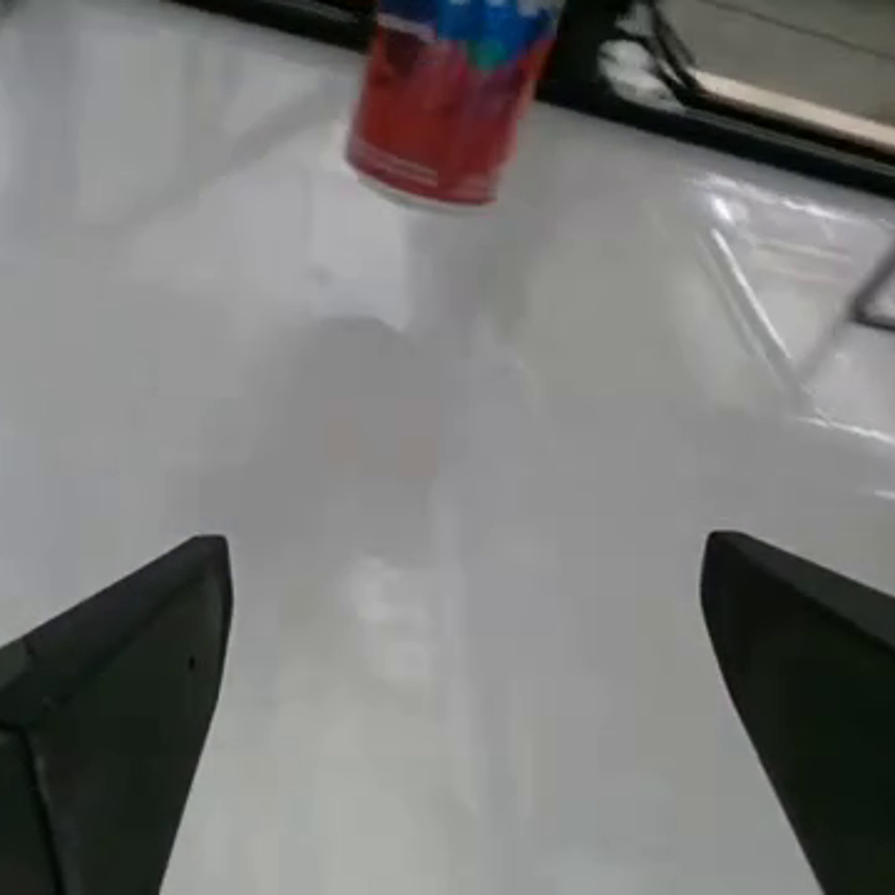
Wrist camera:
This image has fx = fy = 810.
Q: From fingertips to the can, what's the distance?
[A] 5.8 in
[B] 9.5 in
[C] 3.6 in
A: [B] 9.5 in
